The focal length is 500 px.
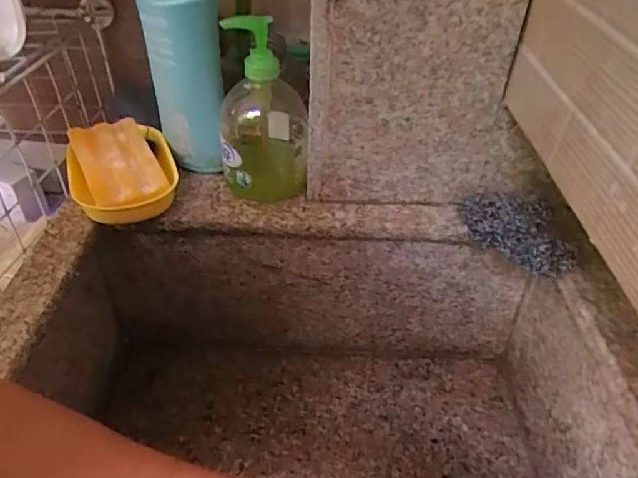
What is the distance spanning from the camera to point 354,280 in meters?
0.544

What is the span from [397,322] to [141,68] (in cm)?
43.8

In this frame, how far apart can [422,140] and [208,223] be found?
0.719 feet

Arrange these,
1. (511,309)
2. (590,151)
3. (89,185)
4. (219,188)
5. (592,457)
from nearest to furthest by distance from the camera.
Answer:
(590,151) → (592,457) → (89,185) → (219,188) → (511,309)

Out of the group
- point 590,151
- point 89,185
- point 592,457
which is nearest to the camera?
point 590,151

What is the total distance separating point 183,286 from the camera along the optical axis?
55.4 cm

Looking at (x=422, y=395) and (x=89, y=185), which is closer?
(x=89, y=185)

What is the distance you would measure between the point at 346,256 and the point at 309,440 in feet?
0.675

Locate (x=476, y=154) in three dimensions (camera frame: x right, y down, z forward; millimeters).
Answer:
(153, -82, 482)

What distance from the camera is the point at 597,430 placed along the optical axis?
1.320ft

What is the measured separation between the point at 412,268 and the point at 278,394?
21.3 centimetres

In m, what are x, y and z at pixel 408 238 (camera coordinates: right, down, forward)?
(0.090, 0.000, 0.499)

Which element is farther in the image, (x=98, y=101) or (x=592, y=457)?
(x=98, y=101)

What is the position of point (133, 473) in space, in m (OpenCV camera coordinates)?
(-0.099, 0.125, 0.265)

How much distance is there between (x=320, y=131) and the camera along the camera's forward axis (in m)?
0.456

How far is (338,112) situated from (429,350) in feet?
1.084

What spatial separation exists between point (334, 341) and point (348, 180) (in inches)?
8.48

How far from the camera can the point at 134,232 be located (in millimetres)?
517

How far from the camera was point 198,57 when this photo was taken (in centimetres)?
46.2

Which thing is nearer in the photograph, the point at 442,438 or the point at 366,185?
the point at 366,185

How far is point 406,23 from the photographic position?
41.0 cm

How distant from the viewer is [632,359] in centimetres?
36.4

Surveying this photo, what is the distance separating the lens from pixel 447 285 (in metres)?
0.547
